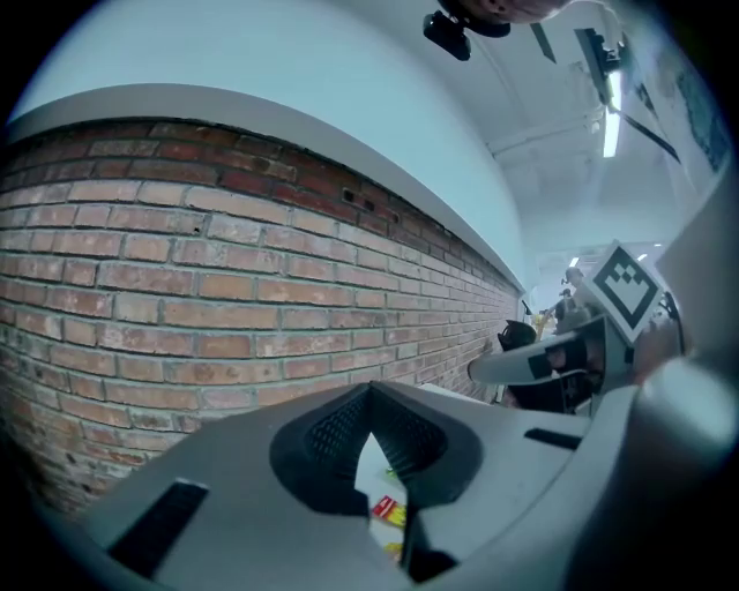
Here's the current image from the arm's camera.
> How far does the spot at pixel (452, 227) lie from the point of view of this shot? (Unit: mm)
709 millimeters.
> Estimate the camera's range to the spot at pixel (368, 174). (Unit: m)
0.437 meters.
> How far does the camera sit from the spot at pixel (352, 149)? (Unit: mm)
342 millimeters.
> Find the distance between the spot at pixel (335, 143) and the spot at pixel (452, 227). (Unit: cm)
59.6 centimeters.
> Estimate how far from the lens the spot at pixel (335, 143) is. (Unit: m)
0.323 meters.
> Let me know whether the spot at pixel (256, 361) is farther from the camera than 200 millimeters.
Yep.
